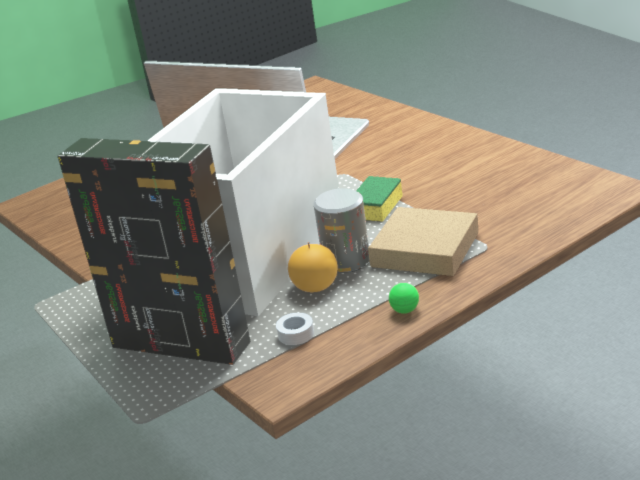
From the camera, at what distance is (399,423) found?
2288 mm

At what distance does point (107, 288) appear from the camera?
4.548ft

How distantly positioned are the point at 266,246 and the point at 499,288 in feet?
1.112

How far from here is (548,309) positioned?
102.16 inches

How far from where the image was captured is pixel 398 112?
6.742 ft

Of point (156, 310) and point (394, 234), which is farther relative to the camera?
point (394, 234)

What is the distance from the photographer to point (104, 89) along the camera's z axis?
178.11 inches

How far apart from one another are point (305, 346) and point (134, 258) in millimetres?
260

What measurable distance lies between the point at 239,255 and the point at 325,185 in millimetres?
257

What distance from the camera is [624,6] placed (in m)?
4.147

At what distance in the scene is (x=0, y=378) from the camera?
104.75 inches

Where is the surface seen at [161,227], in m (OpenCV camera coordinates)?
(-0.201, -0.016, 1.291)

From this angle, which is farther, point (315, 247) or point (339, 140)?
point (339, 140)

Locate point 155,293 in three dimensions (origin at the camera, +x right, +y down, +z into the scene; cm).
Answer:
(-21.9, 7.1, 135.5)

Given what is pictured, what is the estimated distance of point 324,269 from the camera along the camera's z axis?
4.801ft

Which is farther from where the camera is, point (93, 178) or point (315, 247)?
point (315, 247)

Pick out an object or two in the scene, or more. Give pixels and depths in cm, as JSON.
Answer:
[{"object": "box", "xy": [424, 241], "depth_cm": 151.6}]

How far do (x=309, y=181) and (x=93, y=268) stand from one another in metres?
0.370
